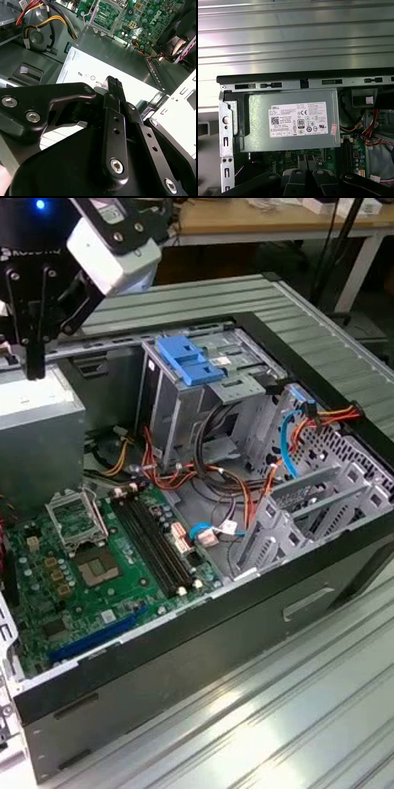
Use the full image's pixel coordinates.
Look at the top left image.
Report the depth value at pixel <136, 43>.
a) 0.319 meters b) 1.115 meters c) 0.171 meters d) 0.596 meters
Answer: a
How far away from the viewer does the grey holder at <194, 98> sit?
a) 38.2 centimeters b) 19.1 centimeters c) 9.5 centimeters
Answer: a
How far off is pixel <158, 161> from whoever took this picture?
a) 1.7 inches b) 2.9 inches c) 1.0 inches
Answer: b
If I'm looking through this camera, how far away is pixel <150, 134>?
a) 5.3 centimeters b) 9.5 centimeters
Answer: b
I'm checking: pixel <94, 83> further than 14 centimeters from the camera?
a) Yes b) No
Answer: a
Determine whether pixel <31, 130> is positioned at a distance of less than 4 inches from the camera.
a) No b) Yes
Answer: b
